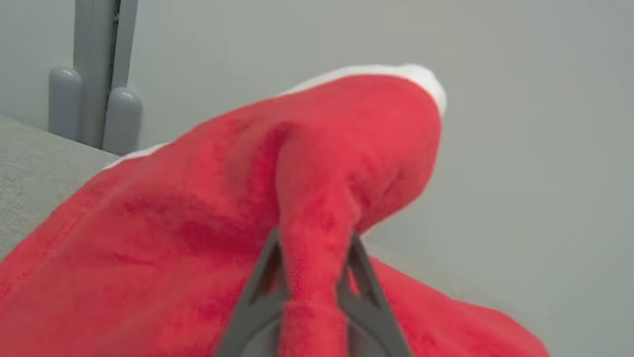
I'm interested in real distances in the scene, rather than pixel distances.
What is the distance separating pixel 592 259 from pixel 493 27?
36.7cm

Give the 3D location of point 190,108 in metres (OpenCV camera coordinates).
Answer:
(-0.145, -0.080, 0.524)

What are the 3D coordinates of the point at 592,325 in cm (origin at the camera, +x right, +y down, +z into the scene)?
(43.1, 22.9, 68.2)

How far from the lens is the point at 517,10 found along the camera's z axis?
0.433 m

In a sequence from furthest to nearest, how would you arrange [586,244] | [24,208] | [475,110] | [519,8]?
[586,244]
[475,110]
[519,8]
[24,208]

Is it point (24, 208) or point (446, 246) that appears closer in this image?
point (24, 208)

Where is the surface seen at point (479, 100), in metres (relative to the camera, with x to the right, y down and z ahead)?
(0.174, -0.084, 0.488)

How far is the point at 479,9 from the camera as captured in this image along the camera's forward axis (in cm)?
43.5

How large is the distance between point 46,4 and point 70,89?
90 mm

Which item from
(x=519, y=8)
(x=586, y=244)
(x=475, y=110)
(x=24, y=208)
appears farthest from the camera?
(x=586, y=244)

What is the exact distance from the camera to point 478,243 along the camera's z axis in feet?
1.988

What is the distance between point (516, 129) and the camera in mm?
504

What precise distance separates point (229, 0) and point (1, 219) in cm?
31.8

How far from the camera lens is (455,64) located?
0.468 meters

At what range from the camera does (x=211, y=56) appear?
48.5 centimetres

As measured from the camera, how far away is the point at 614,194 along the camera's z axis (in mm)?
542

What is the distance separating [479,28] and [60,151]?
380mm

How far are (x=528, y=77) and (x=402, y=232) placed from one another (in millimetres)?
242

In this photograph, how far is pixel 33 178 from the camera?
0.228 meters

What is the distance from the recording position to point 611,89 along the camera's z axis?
1.535 ft

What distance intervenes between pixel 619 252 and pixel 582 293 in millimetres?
87

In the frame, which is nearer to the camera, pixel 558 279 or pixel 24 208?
pixel 24 208

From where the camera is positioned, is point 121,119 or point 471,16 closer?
point 471,16
